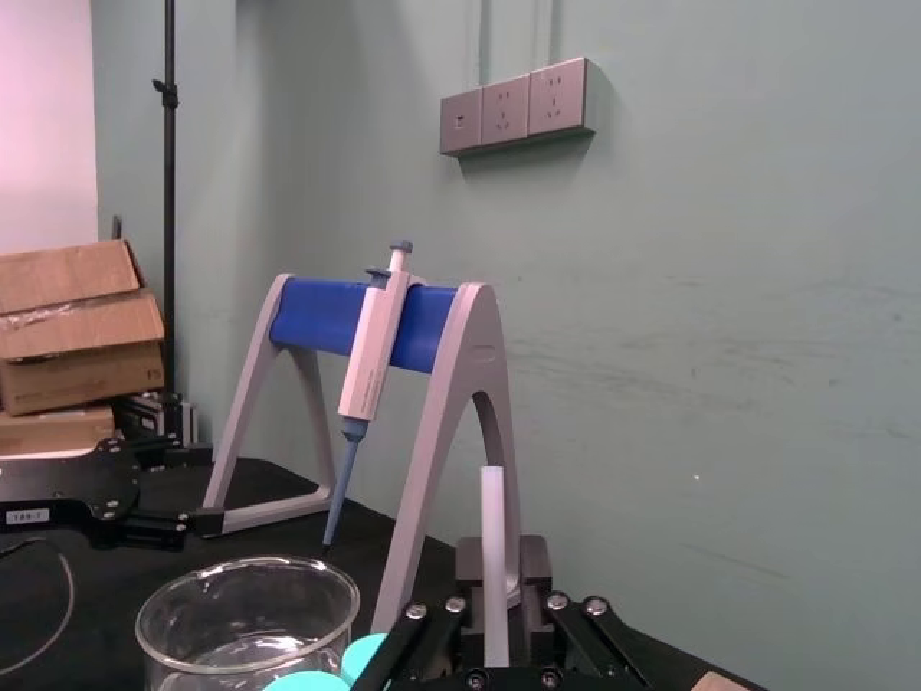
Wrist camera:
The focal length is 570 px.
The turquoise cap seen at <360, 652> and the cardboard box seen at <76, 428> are 1710 millimeters apart.
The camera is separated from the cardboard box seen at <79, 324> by 1570 millimeters.
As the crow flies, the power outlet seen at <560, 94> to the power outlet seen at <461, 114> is 181 millimeters.
